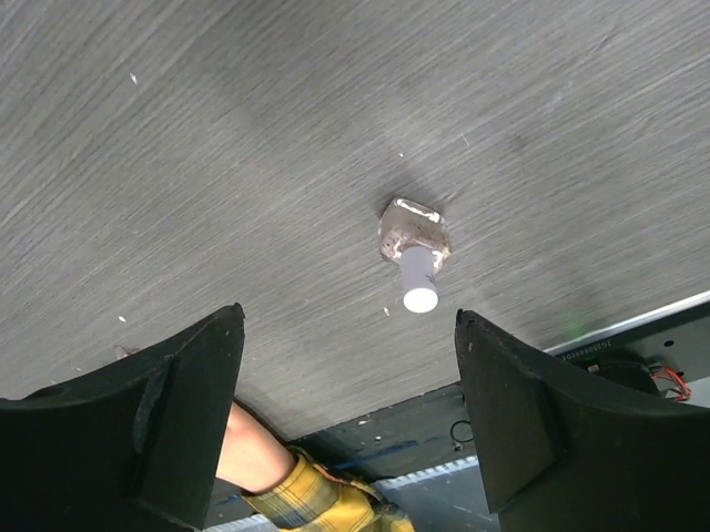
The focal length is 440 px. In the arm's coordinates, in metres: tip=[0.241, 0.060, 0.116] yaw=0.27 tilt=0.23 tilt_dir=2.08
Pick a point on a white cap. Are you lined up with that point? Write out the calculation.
White cap: at (417, 259)
Spot straight below the gripper: (362, 181)
Offset right in the picture ≈ 0.028 m
Offset up in the picture ≈ -0.017 m
Picture right, in the arm's axes = (cos(yaw), sin(yaw)) = (cos(0.27), sin(0.27)) = (0.964, 0.267)
Picture up, in the arm's axes = (-sin(yaw), cos(yaw)) = (-0.267, 0.964)
Move = offset right × picture right + offset up × picture up = 0.028 × (0.964, 0.267) + (-0.017) × (-0.267, 0.964) = (0.032, -0.009) m
Target = tip + move = (0.241, 0.060) + (0.032, -0.009) = (0.273, 0.051) m
Length of the move = √(0.032² + (-0.009)²) = 0.033 m
Lined up (within 0.02 m)? 0.033 ≥ 0.02, so no
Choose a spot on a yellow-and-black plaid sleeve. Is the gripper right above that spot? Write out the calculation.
Yellow-and-black plaid sleeve: at (312, 501)
Spot straight below the gripper: (362, 181)
Offset right in the picture ≈ -0.037 m
Offset up in the picture ≈ -0.295 m
Picture right, in the arm's axes = (cos(yaw), sin(yaw)) = (cos(0.27), sin(0.27)) = (0.964, 0.267)
Picture up, in the arm's axes = (-sin(yaw), cos(yaw)) = (-0.267, 0.964)
Move = offset right × picture right + offset up × picture up = -0.037 × (0.964, 0.267) + (-0.295) × (-0.267, 0.964) = (0.043, -0.294) m
Target = tip + move = (0.241, 0.060) + (0.043, -0.294) = (0.284, -0.234) m
Length of the move = √(0.043² + (-0.294)²) = 0.297 m
Lined up (within 0.02 m)? 0.297 ≥ 0.02, so no
